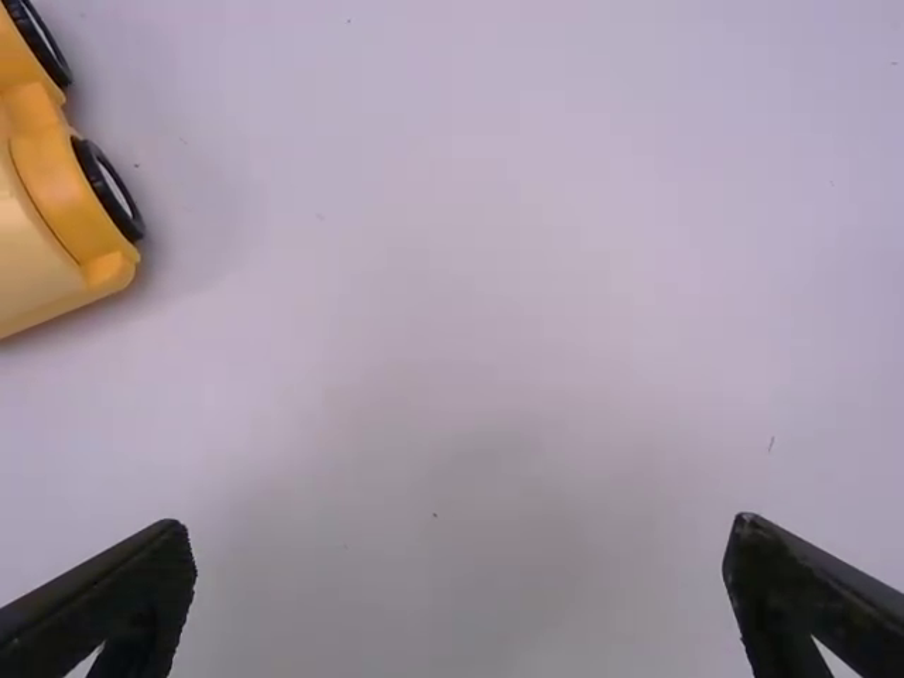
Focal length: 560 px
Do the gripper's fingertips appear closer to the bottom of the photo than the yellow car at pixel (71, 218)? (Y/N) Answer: Y
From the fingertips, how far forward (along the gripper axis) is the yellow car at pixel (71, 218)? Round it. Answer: approx. 6 cm
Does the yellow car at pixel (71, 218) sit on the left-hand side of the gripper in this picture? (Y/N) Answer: Y
